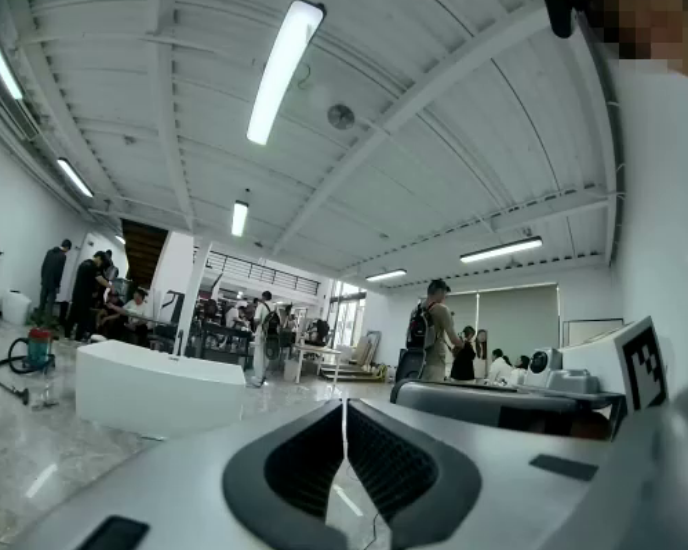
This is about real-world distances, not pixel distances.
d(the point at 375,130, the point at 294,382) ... 4.50 metres
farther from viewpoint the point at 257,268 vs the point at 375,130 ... the point at 257,268
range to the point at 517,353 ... 3.42 metres
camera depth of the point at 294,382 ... 4.04 metres
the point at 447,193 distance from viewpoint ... 2.34 metres
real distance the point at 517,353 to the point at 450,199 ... 3.60 metres
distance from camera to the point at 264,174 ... 2.51 metres
